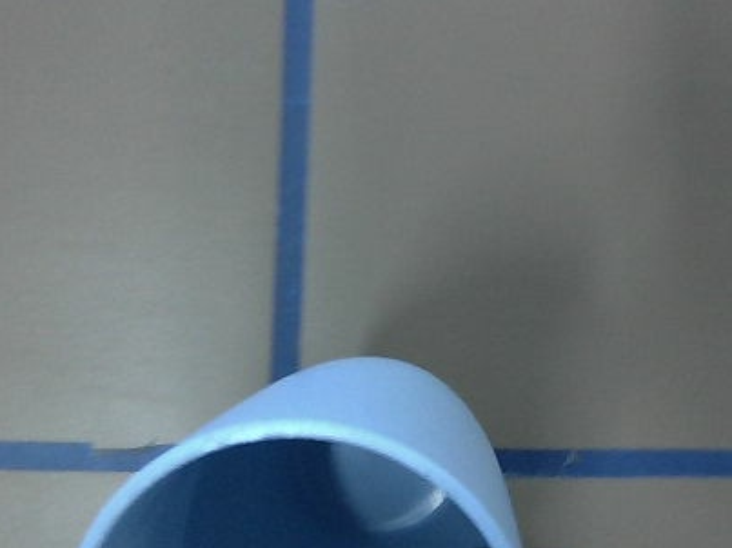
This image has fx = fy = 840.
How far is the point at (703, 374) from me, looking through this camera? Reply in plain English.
The depth of the point at (703, 374) is 285 mm.
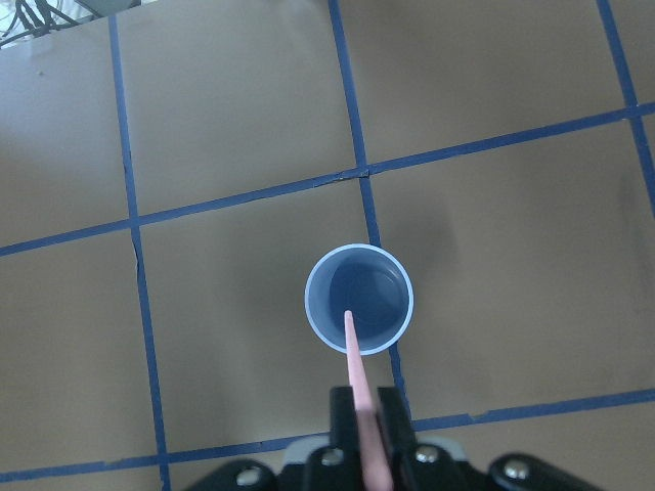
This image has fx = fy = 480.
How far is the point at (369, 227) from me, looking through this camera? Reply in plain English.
The depth of the point at (369, 227) is 448 mm.
